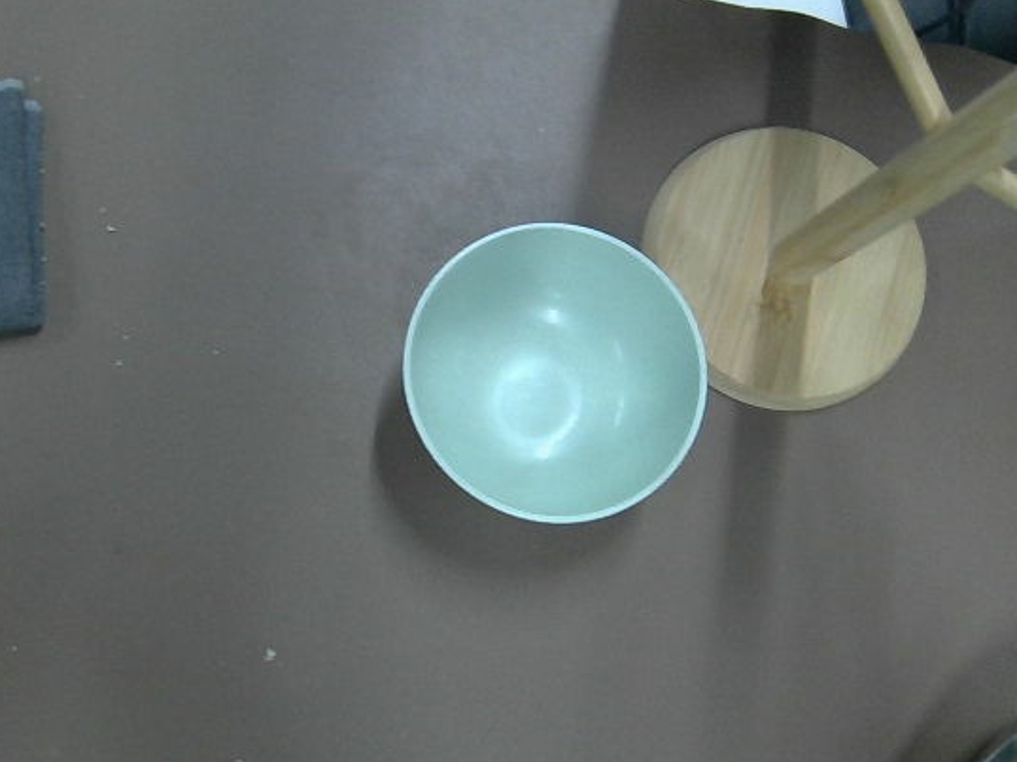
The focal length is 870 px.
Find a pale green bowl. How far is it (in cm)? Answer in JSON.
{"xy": [556, 356], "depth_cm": 42.8}
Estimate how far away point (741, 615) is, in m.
0.427
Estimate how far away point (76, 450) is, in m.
0.412
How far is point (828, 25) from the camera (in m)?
0.484
